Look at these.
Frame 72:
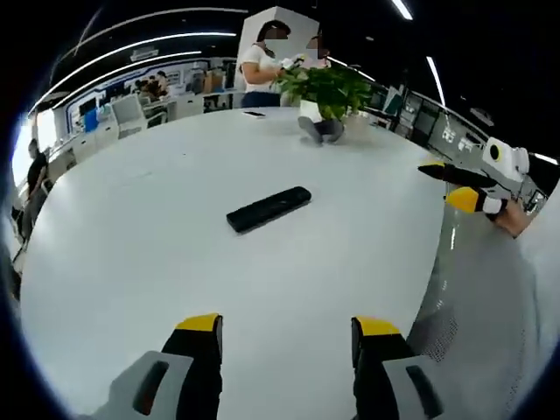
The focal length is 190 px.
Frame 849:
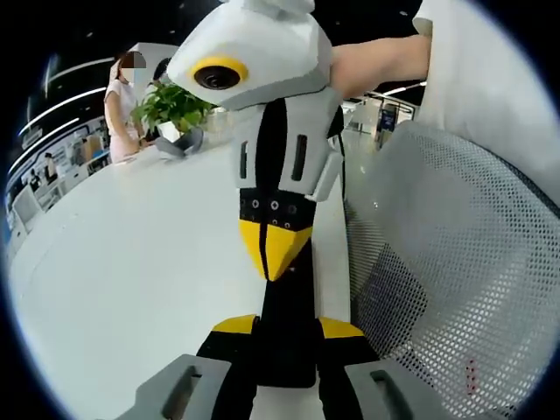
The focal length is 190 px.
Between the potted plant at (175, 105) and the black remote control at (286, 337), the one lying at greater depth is the potted plant.
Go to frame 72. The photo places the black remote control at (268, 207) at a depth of 28.4 cm.
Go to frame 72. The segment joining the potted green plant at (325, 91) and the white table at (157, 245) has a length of 65.8 cm.
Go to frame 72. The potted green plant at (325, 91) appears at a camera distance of 51.3 cm.
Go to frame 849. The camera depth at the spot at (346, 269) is 16.9 cm.
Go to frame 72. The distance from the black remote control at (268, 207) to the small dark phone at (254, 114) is 78.5 cm.
